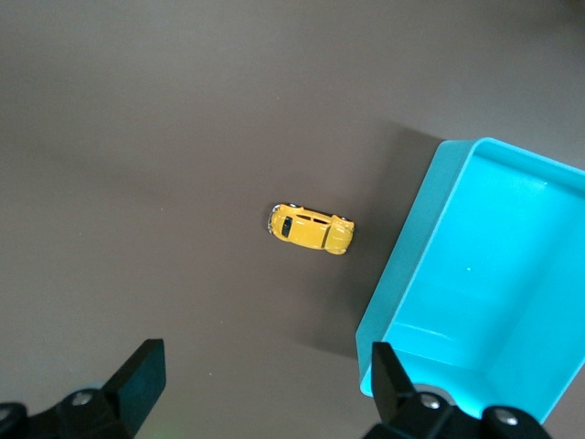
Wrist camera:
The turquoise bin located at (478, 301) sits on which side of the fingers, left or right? right
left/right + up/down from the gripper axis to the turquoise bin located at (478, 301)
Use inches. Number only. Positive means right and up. 10.7, -3.6
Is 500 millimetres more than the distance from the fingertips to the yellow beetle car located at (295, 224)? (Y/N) Y
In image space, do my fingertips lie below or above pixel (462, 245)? below
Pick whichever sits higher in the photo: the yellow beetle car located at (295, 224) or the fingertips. the yellow beetle car located at (295, 224)
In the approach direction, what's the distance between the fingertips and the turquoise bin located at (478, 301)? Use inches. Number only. 12.6
